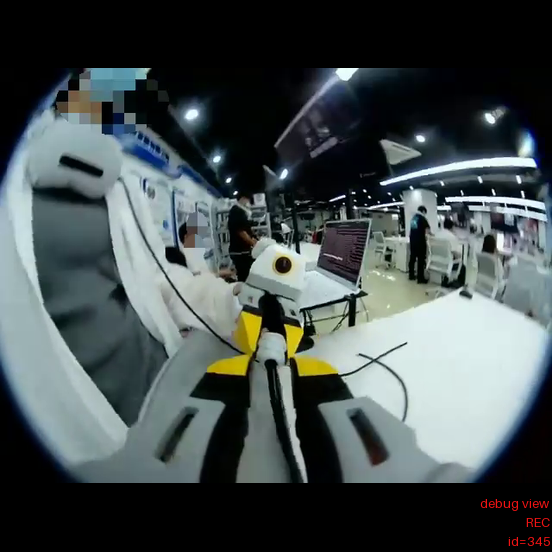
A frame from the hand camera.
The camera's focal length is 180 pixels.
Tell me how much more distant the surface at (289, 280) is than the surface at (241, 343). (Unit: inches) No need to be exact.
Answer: ~4 inches
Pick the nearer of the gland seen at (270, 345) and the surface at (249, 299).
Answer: the gland seen at (270, 345)
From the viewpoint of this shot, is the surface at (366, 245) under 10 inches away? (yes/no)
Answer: no
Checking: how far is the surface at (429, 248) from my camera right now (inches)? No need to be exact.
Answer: ~78 inches
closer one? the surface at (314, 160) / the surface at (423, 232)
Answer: the surface at (314, 160)
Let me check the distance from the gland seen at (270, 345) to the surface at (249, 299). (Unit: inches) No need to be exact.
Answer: ~3 inches
